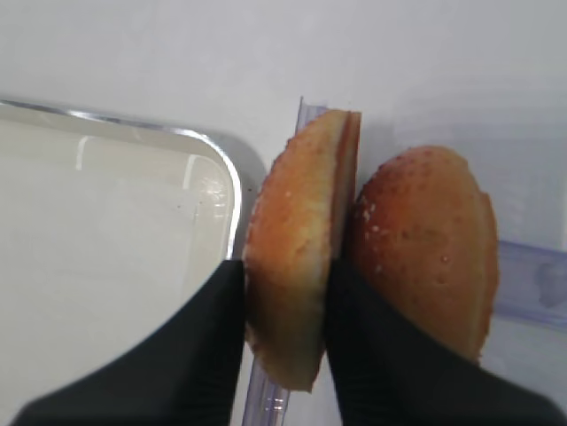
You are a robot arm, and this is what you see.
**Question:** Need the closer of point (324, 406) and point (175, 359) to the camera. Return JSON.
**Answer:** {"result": "point (175, 359)"}

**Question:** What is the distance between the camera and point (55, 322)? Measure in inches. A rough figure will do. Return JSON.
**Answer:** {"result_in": 9}

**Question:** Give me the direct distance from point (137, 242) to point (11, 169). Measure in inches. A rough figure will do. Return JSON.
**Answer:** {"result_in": 3}

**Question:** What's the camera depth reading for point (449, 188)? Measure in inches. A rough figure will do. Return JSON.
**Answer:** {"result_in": 5}

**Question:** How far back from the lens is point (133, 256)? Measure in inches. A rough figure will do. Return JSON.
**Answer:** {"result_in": 9}

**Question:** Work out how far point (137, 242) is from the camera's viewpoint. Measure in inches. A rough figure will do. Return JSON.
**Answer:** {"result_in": 9}

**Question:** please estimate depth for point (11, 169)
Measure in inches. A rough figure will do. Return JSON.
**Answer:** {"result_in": 9}

